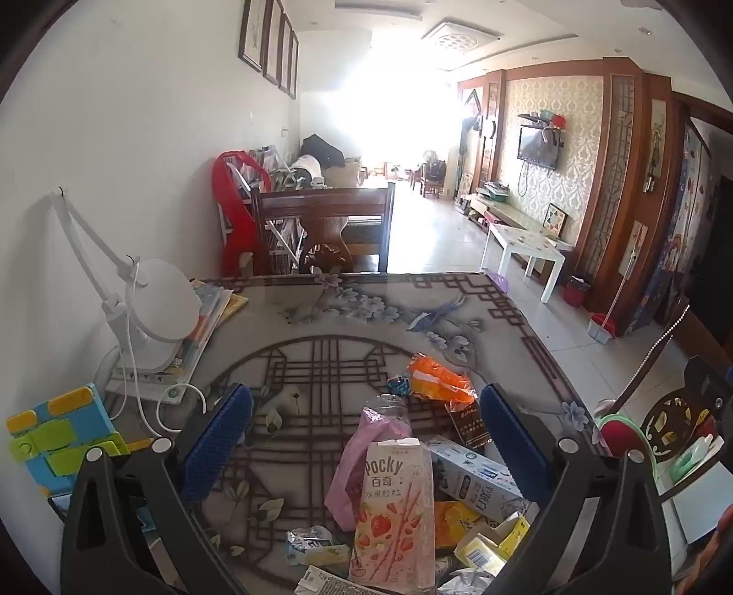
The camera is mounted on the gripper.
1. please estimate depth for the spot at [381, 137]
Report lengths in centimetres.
Roughly 446.1 cm from the viewpoint.
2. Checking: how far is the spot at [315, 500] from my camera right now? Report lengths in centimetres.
27.9 cm.
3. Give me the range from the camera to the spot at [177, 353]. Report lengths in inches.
I'd estimate 16.5 in.
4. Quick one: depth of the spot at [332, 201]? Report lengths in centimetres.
75.8 cm from the camera.
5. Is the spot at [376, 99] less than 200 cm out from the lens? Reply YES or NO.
NO
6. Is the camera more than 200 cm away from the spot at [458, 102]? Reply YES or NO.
YES
